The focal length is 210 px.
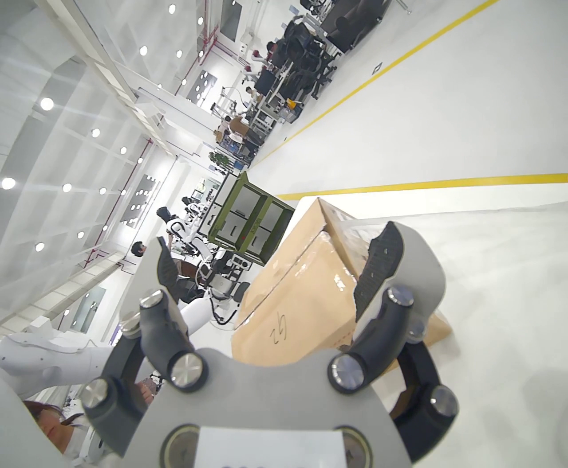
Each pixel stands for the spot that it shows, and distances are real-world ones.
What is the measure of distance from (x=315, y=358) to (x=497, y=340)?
0.30 metres

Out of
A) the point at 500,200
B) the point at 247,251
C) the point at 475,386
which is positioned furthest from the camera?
the point at 247,251

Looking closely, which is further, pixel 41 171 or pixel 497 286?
pixel 41 171

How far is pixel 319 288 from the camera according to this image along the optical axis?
285mm

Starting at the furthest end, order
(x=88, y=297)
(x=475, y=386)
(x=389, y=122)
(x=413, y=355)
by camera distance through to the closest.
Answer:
(x=88, y=297) → (x=389, y=122) → (x=475, y=386) → (x=413, y=355)

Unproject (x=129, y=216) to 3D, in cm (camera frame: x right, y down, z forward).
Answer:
(-443.1, -29.8, 633.8)

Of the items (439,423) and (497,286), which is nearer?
(439,423)

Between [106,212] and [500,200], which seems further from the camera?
[106,212]

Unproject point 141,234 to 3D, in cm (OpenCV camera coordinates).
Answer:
(-406.8, 25.4, 635.9)

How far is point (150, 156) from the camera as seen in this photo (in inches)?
255.50

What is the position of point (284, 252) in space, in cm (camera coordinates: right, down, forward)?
(1.6, 5.4, 42.8)

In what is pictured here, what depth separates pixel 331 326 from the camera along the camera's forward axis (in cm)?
24.0

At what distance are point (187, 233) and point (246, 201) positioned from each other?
1656mm

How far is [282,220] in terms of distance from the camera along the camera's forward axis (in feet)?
6.80

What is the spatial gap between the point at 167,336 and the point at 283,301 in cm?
29.6

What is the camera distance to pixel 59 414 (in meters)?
0.70

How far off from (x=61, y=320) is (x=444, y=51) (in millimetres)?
9061

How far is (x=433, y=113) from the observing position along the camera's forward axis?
1330 mm

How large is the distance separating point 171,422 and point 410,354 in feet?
0.26

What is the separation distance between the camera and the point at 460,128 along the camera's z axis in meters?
1.10

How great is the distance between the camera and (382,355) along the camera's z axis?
60 millimetres

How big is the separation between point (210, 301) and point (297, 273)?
43.7 centimetres

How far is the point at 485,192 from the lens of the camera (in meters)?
0.29
